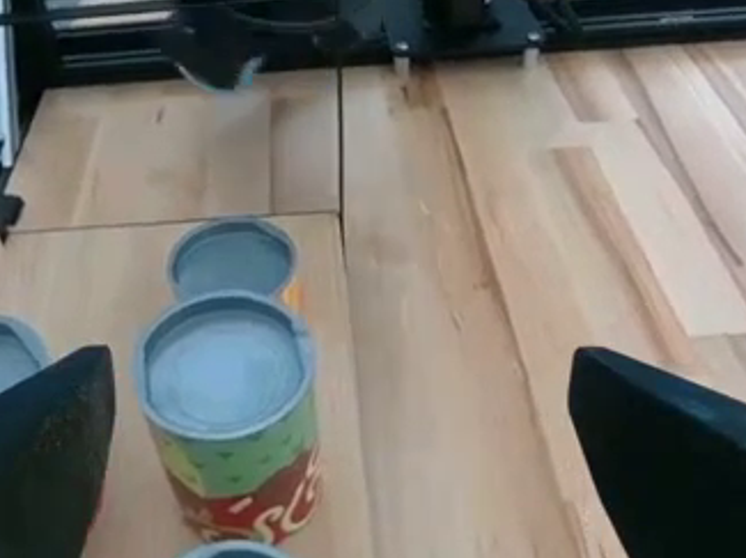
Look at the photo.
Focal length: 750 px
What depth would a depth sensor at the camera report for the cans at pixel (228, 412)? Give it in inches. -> I'd estimate 10.1in.
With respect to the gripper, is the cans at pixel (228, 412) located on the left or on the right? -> Left, as far as I can tell.
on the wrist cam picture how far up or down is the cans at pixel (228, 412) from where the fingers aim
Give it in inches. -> That's 3.4in down, gripper frame.
